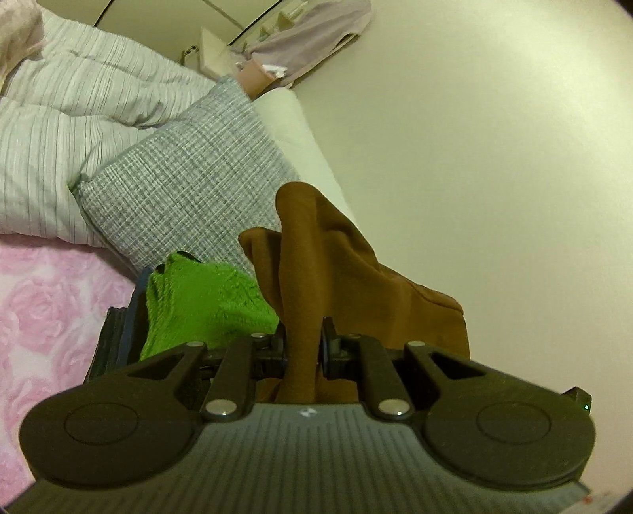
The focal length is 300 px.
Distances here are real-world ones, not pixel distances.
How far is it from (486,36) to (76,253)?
1251mm

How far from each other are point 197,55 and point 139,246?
1027 millimetres

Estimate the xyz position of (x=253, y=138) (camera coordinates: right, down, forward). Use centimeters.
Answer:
(-10.3, -20.7, 51.3)

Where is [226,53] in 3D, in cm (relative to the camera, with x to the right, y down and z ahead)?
(-39.9, -95.6, 116.3)

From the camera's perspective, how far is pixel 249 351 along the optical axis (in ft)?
0.295

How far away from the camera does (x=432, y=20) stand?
0.776m

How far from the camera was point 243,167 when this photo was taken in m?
0.490

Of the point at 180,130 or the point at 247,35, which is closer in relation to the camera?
the point at 180,130

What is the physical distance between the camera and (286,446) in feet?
0.157

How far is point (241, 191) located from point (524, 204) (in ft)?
2.002

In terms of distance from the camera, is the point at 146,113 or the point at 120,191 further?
the point at 146,113

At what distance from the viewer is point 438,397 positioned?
0.201 ft

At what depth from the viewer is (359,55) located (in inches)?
36.91

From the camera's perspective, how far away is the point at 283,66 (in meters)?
1.071

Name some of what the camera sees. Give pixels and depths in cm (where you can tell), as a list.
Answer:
- cream wall (495, 158): 60.2 cm
- brown garment (317, 269)
- striped white quilt (59, 138)
- grey checked pillow (190, 182): 44.0 cm
- fuzzy green garment (206, 301)
- pink rose-patterned bedspread (47, 308)

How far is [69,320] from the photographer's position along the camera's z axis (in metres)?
0.347

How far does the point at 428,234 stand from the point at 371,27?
91.9 centimetres

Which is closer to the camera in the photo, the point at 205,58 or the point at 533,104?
the point at 533,104
